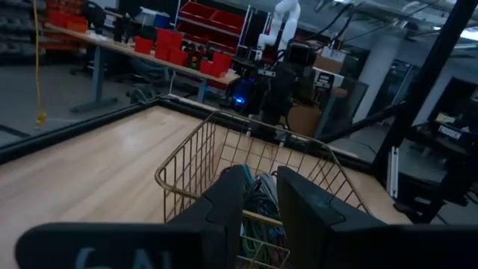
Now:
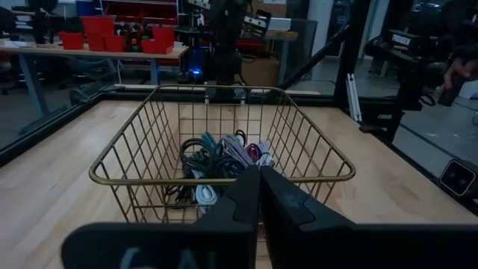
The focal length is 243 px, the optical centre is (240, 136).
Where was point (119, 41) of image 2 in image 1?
[181, 56]
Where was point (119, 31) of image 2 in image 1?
[184, 47]
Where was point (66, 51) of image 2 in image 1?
[135, 53]
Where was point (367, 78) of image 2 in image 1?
[408, 153]
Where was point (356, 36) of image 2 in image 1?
[410, 113]
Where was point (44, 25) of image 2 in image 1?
[125, 27]
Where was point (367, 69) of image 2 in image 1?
[410, 144]
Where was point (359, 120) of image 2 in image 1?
[394, 197]
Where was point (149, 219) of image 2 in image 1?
hidden
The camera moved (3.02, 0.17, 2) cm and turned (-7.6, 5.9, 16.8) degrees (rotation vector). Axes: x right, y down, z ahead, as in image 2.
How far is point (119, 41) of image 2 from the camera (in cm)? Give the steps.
Same point in image 1: (181, 56)
Lens distortion: small
With the camera's turn undone = (181, 56) rotated by (7.6, -5.9, -16.8) degrees = (123, 42)
Disparity in x = 123 − 119 = 4 px, too small to triangulate
Depth ≈ 206.4 cm
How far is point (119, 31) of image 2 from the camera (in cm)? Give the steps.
Same point in image 1: (184, 47)
Lens distortion: small
With the camera's turn undone = (184, 47) rotated by (7.6, -5.9, -16.8) degrees = (122, 31)
Disparity in x = 122 − 119 = 3 px, too small to triangulate
Depth ≈ 214.3 cm
